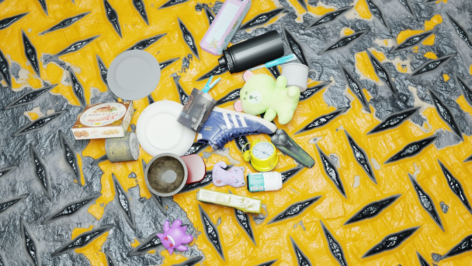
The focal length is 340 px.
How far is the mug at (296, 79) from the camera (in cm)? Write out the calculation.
Opposite edges: (300, 63), (300, 92)
Physical span across the line of sight: about 8.8 cm
Apparent span = 92 - 63 = 29 px
Depth = focal length * physical span / apparent span = 340 * 8.8 / 29 = 103.2 cm
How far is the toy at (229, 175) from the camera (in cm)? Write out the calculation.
Opposite edges: (212, 174), (244, 174)
Physical span across the line of sight: about 9.5 cm
Apparent span = 244 - 212 = 32 px
Depth = focal length * physical span / apparent span = 340 * 9.5 / 32 = 100.9 cm
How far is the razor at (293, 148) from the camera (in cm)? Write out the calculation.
Opposite edges: (275, 132), (310, 167)
Physical span across the line of sight: about 14.8 cm
Apparent span = sqrt((310 - 275)^2 + (167 - 132)^2) = 49 px
Depth = focal length * physical span / apparent span = 340 * 14.8 / 49 = 102.7 cm
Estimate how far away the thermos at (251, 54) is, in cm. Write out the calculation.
Opposite edges: (219, 65), (282, 41)
Physical span across the line of sight: about 21.2 cm
Apparent span = sqrt((282 - 219)^2 + (65 - 41)^2) = 67 px
Depth = focal length * physical span / apparent span = 340 * 21.2 / 67 = 107.6 cm
